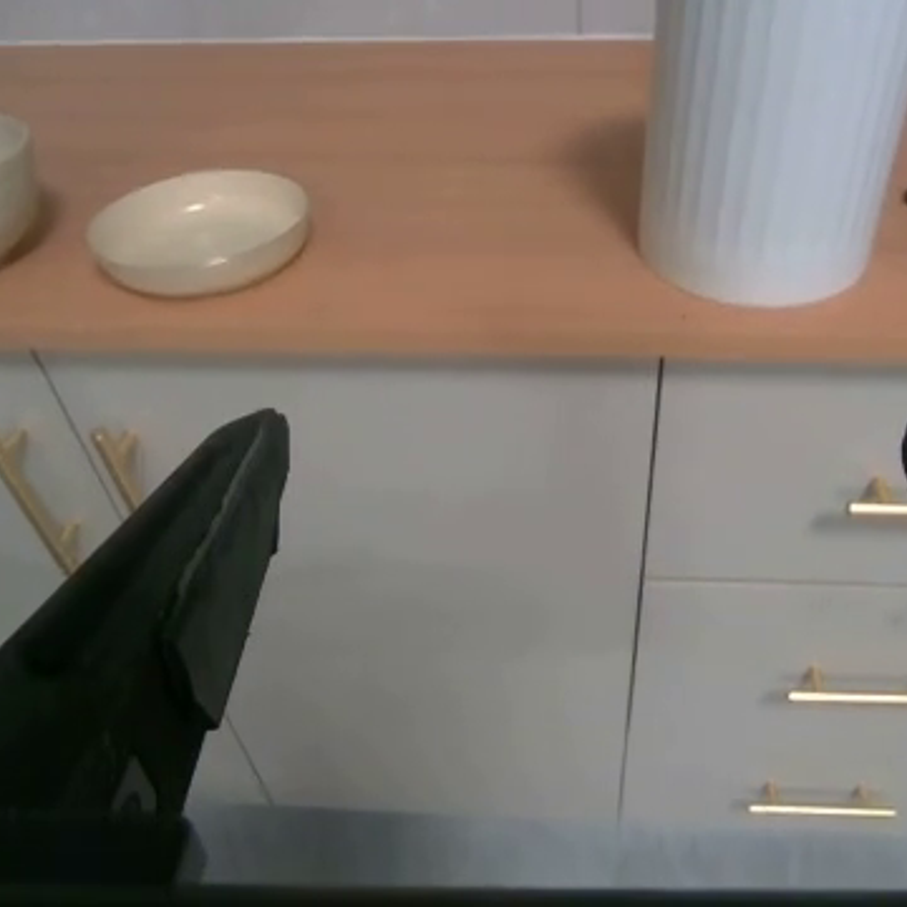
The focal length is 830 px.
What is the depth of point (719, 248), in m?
0.445
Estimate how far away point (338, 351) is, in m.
0.457
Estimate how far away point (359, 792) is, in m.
0.900
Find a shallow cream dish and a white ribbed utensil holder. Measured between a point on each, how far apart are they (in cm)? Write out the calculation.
Shallow cream dish: at (205, 230), depth ≈ 54.2 cm
White ribbed utensil holder: at (782, 79), depth ≈ 38.4 cm
Gap across the image ≈ 33.6 cm
Depth gap = 54.2 - 38.4 = 15.8 cm
Distance = sqrt(gap across the image^2 + depth gap^2) = sqrt(33.6^2 + 15.8^2) = 37.1 cm
